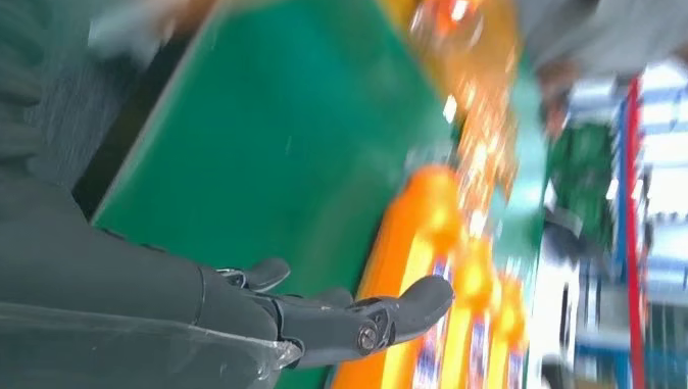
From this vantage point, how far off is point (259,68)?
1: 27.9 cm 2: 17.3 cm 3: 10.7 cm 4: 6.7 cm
1
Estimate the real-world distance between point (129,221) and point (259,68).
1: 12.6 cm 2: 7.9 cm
1
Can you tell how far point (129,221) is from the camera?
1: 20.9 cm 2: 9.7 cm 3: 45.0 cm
1
